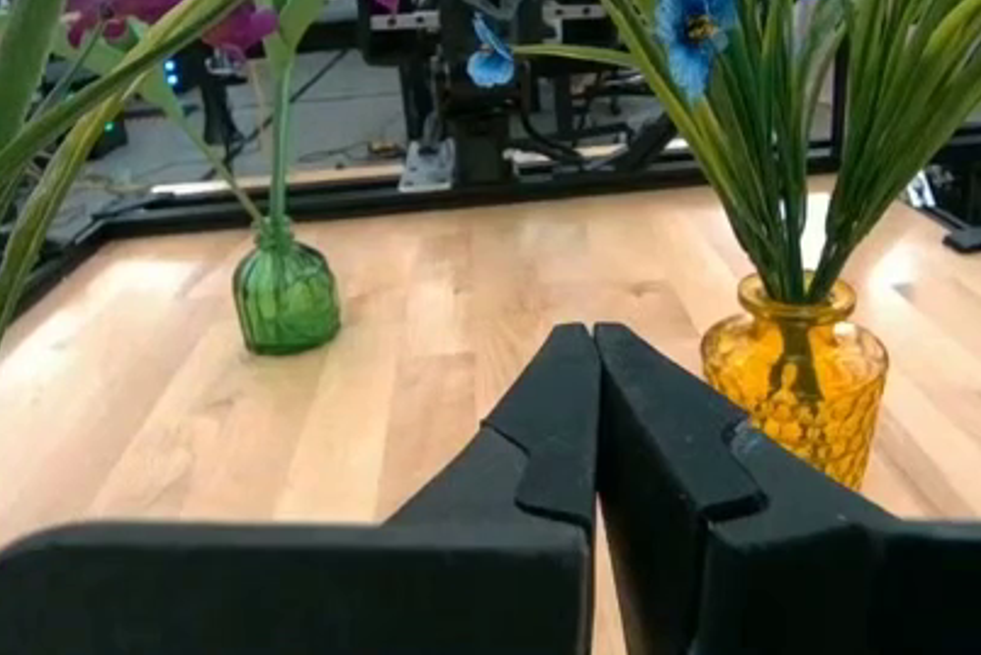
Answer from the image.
Does the green vase at pixel (283,281) measure less than 1.6 inches from side to side? Answer: no
Which object, the yellow vase at pixel (792,361) or the green vase at pixel (283,281), has more distance to the camera? Use a full sentence. Answer: Given the yellow vase at pixel (792,361) and the green vase at pixel (283,281), the farther one from the lens is the green vase.
